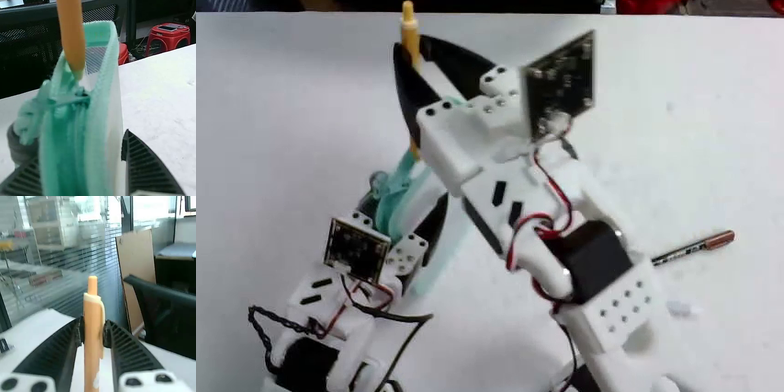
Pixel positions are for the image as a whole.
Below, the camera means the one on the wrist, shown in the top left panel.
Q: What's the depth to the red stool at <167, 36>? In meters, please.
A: Approximately 1.52 m.
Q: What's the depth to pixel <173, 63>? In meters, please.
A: Approximately 0.53 m.
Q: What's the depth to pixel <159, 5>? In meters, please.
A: Approximately 1.93 m.
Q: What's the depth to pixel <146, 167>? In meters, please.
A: Approximately 0.11 m.
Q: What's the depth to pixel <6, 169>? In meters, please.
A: Approximately 0.31 m.
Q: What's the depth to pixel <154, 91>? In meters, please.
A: Approximately 0.44 m.
